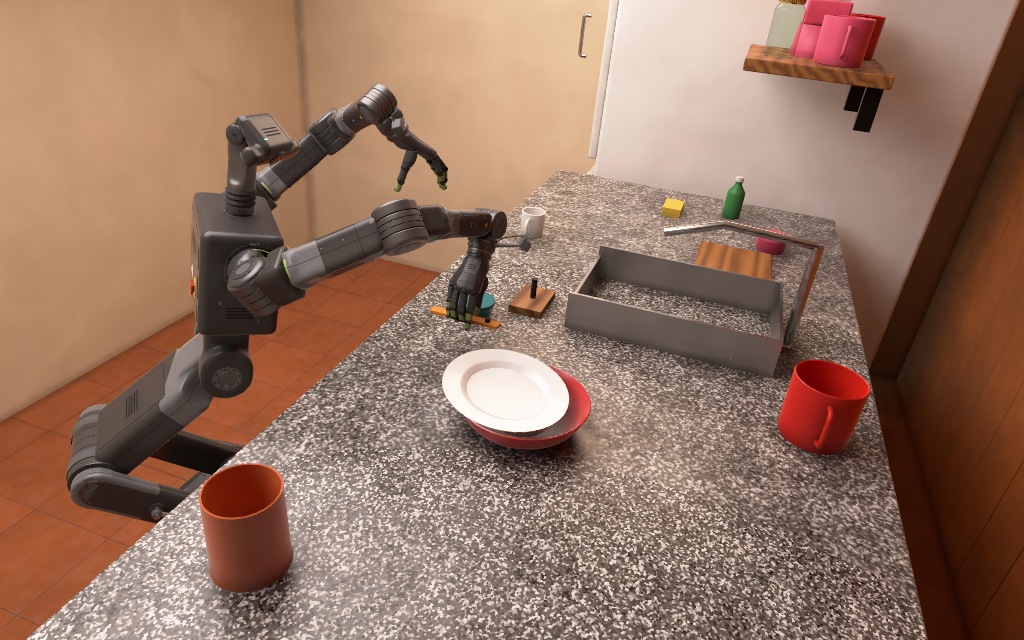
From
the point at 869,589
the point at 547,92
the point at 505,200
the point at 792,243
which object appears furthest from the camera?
the point at 505,200

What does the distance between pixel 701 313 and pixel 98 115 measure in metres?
2.39

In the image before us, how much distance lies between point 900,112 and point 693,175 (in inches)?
30.96

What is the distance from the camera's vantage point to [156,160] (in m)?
2.93

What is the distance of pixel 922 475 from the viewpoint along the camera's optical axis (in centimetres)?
271.9

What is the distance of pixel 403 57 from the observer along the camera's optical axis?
3.49 meters

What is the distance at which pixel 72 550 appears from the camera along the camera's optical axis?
205.3 cm

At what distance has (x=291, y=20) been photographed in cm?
354.2

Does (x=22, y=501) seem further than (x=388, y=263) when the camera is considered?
No

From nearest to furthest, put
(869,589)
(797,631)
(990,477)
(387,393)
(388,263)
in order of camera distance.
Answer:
(797,631), (869,589), (387,393), (990,477), (388,263)

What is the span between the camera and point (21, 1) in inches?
88.55

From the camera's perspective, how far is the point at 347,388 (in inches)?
55.78

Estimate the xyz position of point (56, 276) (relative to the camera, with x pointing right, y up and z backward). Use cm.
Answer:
(-176.8, 16.9, -260.7)

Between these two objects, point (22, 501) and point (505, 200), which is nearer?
point (22, 501)

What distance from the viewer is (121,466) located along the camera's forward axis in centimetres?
158.5

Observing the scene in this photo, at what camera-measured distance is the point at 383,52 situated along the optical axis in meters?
3.52

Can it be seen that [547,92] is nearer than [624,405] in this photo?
No

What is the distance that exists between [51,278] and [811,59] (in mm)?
2886

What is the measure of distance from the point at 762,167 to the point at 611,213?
0.74m

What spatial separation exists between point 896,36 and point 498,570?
243.4cm

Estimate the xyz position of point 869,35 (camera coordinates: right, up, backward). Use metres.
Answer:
(1.105, 0.879, -2.076)

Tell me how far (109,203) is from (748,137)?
2.63 m

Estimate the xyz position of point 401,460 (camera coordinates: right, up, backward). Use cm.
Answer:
(-20.3, -25.9, -123.6)
